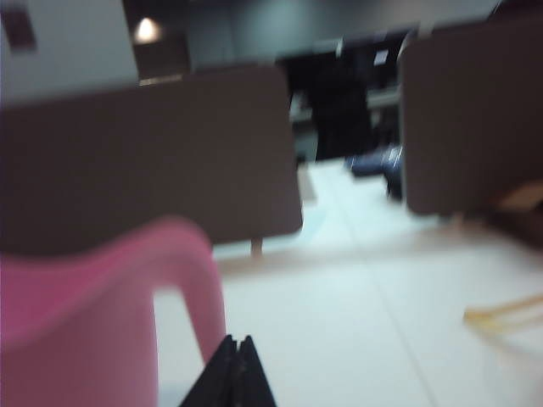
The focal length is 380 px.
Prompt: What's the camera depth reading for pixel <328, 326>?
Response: Around 0.53 m.

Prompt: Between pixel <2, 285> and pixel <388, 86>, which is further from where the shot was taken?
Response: The more distant is pixel <388, 86>.

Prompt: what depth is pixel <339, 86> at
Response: It's about 2.78 m away.

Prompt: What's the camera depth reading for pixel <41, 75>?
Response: Looks like 2.11 m.

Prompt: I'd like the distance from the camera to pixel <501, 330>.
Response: It's 0.46 m away.

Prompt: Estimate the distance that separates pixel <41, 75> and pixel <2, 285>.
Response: About 2.20 m, straight-line.

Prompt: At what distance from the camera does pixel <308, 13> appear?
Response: About 4.35 m.

